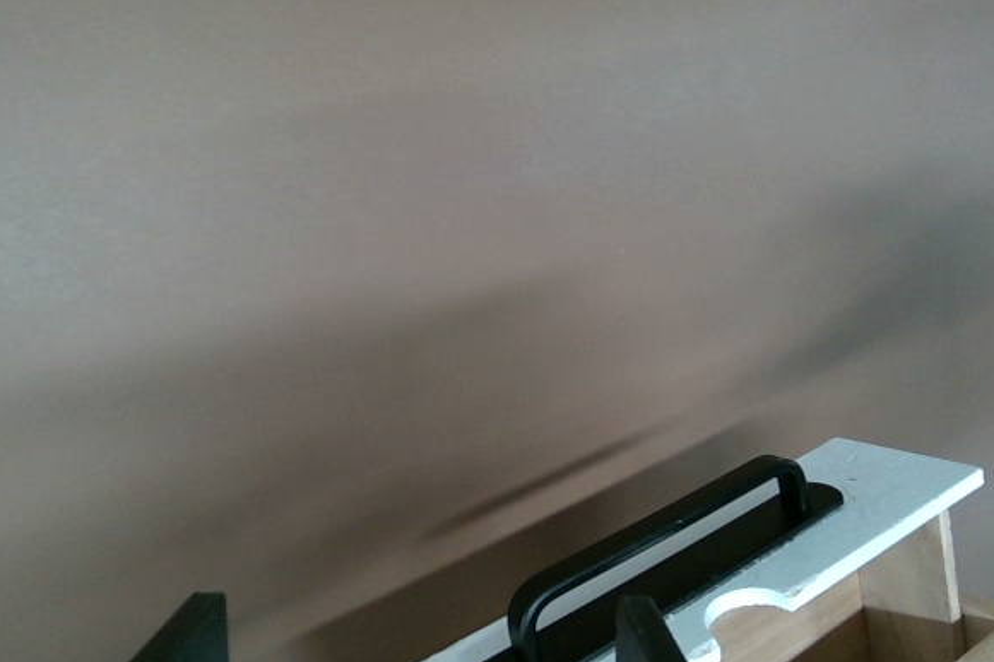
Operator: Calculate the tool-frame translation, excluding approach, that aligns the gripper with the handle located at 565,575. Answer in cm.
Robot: The alignment correction needed for the handle located at 565,575 in the end effector's frame is 5.3 cm right and 4.0 cm down.
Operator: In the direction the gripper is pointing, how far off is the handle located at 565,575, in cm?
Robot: Approximately 11.5 cm.
